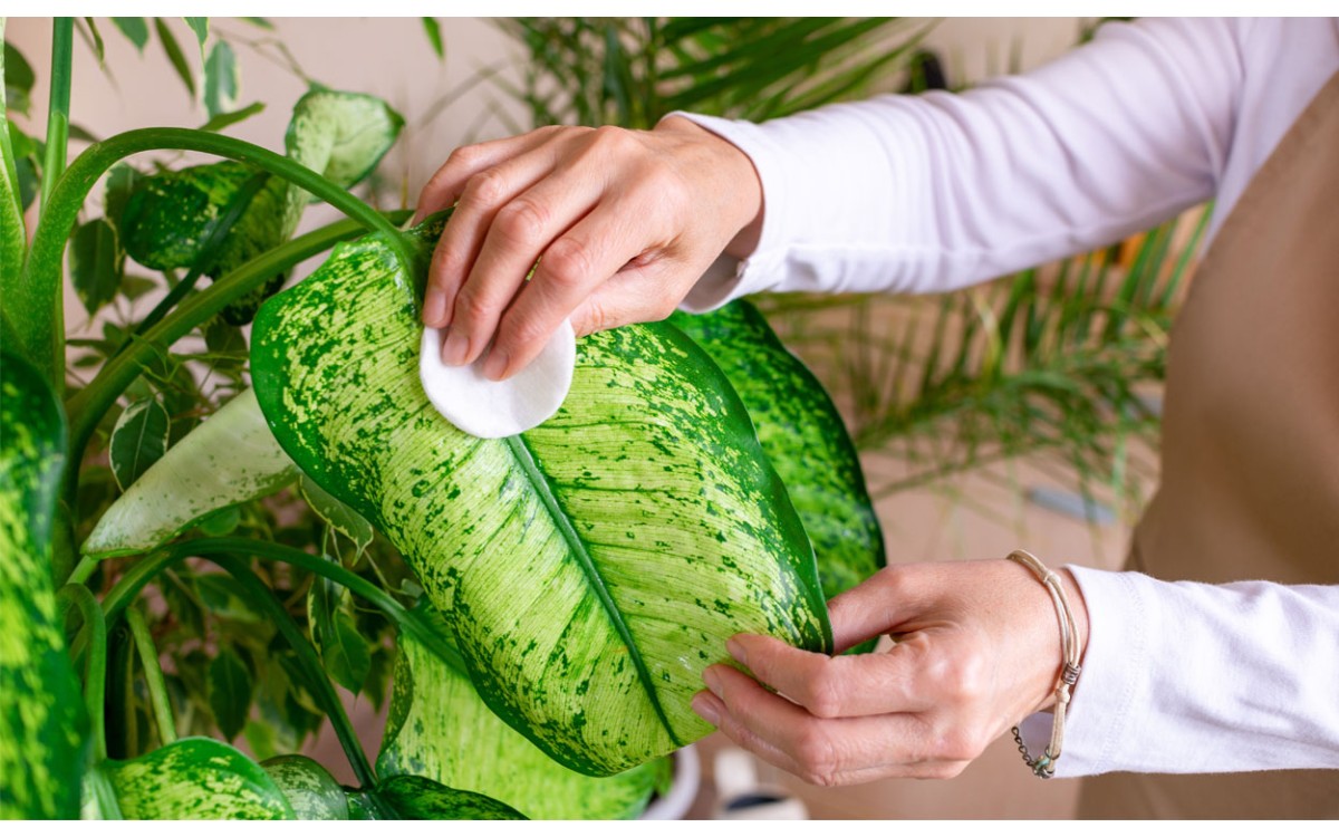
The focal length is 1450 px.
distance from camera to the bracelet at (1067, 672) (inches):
18
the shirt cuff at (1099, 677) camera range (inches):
19
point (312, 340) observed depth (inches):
16
